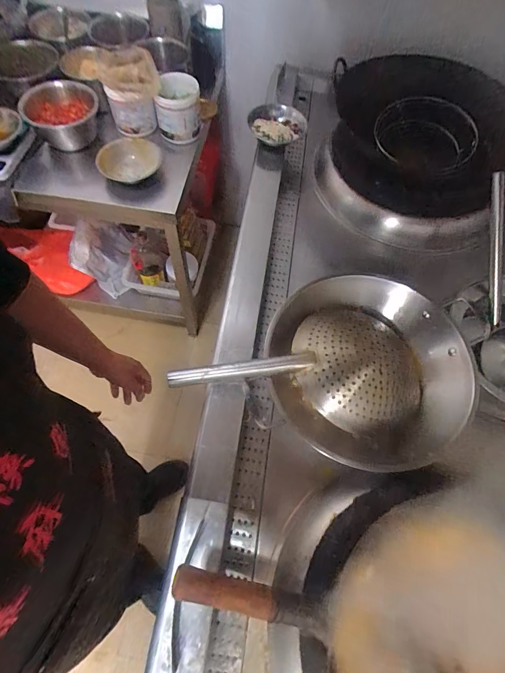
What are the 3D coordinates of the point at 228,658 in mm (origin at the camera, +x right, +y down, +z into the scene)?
(-37, 494, 554)

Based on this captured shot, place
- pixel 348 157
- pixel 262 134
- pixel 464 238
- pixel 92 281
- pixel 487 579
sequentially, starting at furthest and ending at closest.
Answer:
pixel 92 281
pixel 348 157
pixel 262 134
pixel 464 238
pixel 487 579

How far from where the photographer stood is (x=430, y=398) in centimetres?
66.0

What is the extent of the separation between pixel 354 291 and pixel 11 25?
1.30 metres

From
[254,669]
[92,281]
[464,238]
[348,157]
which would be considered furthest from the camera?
[92,281]

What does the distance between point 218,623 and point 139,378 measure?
16.93 inches

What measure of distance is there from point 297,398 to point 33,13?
1398 mm

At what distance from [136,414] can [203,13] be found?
1.35 m

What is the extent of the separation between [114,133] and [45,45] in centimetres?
29.2

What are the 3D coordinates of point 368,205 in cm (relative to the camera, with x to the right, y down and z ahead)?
(29.9, -34.0, 95.2)

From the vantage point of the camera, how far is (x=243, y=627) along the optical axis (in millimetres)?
569

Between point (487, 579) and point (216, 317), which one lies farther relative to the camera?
point (216, 317)

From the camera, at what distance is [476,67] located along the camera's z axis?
2.960ft

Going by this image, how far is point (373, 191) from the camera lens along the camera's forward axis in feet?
4.08

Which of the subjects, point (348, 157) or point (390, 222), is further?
point (348, 157)

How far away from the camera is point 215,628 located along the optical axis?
56.8cm

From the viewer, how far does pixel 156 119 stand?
3.257 ft

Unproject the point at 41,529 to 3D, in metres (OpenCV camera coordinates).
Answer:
(-0.173, 0.158, 0.294)

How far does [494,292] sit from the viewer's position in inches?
33.33

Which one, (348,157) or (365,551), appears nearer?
(365,551)

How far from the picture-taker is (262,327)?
0.83 m

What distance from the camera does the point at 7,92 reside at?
3.494ft

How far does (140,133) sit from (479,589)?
4.078 feet
